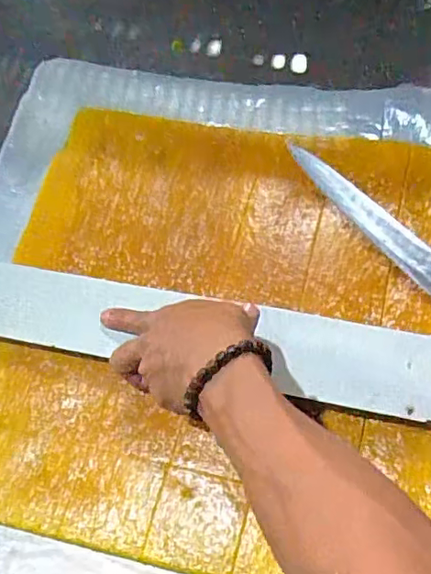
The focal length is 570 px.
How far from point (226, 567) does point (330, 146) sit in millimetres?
414

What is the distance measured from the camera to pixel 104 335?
498mm

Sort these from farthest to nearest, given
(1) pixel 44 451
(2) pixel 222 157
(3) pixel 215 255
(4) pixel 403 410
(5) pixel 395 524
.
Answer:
(2) pixel 222 157
(3) pixel 215 255
(1) pixel 44 451
(4) pixel 403 410
(5) pixel 395 524

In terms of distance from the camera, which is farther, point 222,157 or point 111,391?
point 222,157

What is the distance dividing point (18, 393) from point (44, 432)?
0.046 metres

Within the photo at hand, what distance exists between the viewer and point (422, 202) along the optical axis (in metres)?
0.545

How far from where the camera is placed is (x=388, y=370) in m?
0.440

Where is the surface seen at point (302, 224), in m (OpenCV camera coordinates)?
(0.083, -0.059, 0.549)

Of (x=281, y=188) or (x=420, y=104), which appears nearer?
(x=281, y=188)

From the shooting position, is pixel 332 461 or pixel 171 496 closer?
pixel 332 461

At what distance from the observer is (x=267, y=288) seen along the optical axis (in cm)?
51.3

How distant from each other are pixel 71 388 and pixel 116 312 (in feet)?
0.258

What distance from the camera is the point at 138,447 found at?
46.7cm

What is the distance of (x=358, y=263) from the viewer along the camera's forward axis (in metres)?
0.519

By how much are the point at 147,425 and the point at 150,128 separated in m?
0.328

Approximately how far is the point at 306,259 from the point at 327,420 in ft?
0.501

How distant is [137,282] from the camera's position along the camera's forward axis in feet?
1.779

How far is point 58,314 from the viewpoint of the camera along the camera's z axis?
1.676 ft

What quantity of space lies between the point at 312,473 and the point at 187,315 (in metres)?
0.175

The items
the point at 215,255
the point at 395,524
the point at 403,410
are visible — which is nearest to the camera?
the point at 395,524

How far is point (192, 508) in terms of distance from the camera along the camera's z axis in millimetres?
435

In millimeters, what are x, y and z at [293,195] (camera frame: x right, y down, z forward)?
(78, -89, 568)

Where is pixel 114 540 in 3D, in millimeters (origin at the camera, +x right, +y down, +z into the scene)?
(-79, 199, 435)
